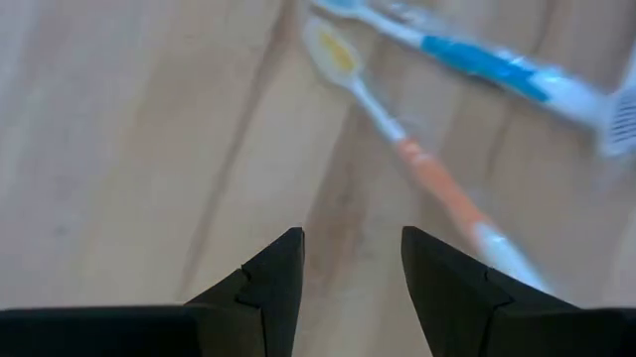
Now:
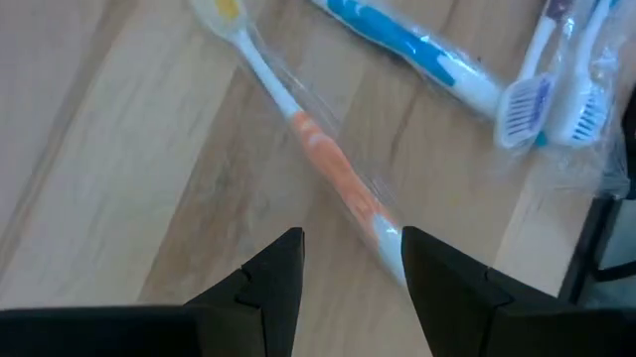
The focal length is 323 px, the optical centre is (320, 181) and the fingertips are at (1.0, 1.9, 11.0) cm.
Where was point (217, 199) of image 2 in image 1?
[338, 213]
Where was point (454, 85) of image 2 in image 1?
[547, 101]
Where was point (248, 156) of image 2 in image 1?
[363, 176]
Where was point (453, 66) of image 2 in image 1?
[546, 84]
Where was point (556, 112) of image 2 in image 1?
out of view
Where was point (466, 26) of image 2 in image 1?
[559, 45]
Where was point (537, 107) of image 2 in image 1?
out of view
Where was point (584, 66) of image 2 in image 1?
out of view
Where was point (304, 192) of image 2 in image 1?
[411, 205]
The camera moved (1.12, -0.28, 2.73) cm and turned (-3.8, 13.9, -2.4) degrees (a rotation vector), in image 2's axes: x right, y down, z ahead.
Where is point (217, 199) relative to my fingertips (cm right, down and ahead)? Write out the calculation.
In image 1: (338, 213)
Lens distortion: small
Corrected for the turn = (338, 213) rotated by (3.8, -13.9, 2.4) degrees = (258, 191)
Shift in x = 258 − 217 = 41 px
Pixels from centre = 258 − 320 = -62 px
Depth = (focal length × move right − pixels from centre × move ahead) / shift = (323 × 1.12 − (-62) × 2.73) / 41 = (361.76 − (-169.26)) / 41 = 531.02 / 41 = 13.0 cm
Right of the camera = (x − centre x) × depth / focal length = (217 − 320) × 13.0 / 323 = -4.1 cm
Down from the camera = (y − centre y) × depth / focal length = (199 − 181) × 13.0 / 323 = 0.7 cm
Offset = (right, down, depth) − fingertips = (-4.1, 0.7, 13.0) − (1.0, 1.9, 11.0) = (-5.1, -1.2, 2.0) cm
Between the fingers? no
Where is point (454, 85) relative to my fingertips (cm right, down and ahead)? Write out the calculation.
In image 1: (547, 101)
Lens distortion: small
Corrected for the turn = (547, 101) rotated by (3.8, -13.9, 2.4) degrees = (451, 96)
Shift in y = 96 − 85 = 11 px
Pixels from centre = 96 − 181 = -85 px
Depth = (focal length × move down − pixels from centre × move ahead) / shift = (323 × (-0.28) − (-85) × 2.73) / 11 = (-90.44 − (-232.05)) / 11 = 141.61 / 11 = 12.9 cm
Right of the camera = (x − centre x) × depth / focal length = (454 − 320) × 12.9 / 323 = 5.4 cm
Down from the camera = (y − centre y) × depth / focal length = (85 − 181) × 12.9 / 323 = -3.8 cm
Offset = (right, down, depth) − fingertips = (5.4, -3.8, 12.9) − (1.0, 1.9, 11.0) = (4.4, -5.7, 1.9) cm
Between the fingers? no
